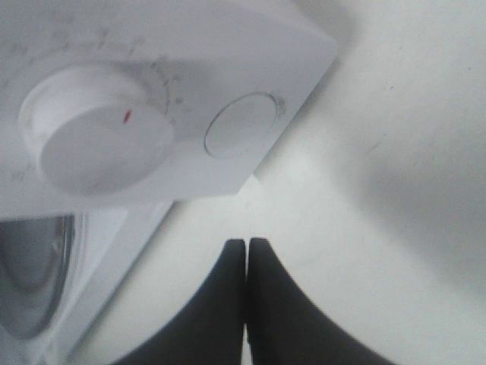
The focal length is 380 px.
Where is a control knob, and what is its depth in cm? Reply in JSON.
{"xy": [99, 145], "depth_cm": 9.9}
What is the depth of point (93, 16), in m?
0.091
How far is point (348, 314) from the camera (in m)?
0.175
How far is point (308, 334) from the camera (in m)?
0.070
